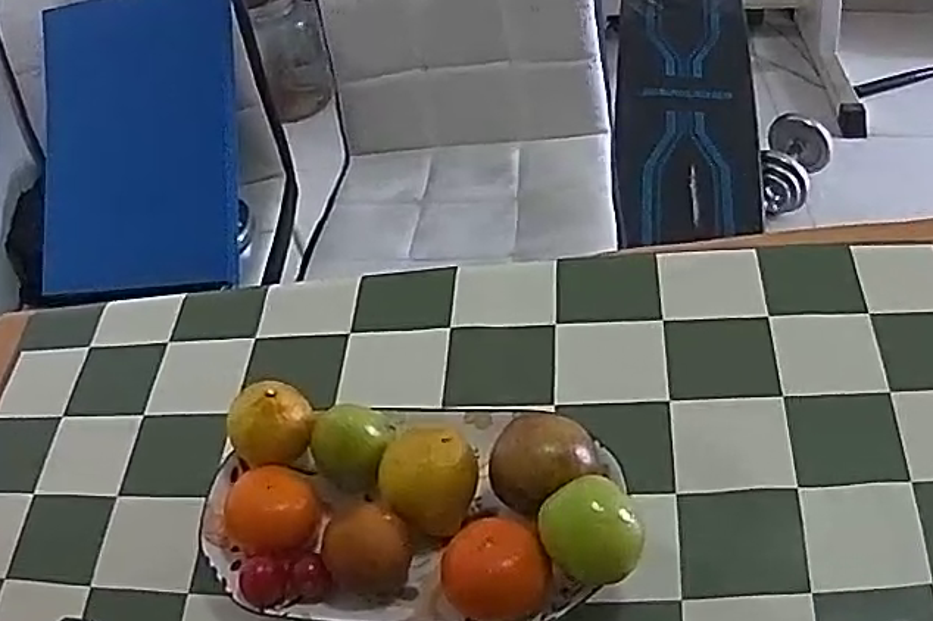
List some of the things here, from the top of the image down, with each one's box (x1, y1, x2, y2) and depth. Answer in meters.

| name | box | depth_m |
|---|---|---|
| orange fruit | [225, 380, 315, 465] | 0.561 |
| green apple | [311, 403, 393, 492] | 0.557 |
| orange fruit | [222, 465, 321, 553] | 0.539 |
| green apple | [537, 475, 645, 587] | 0.481 |

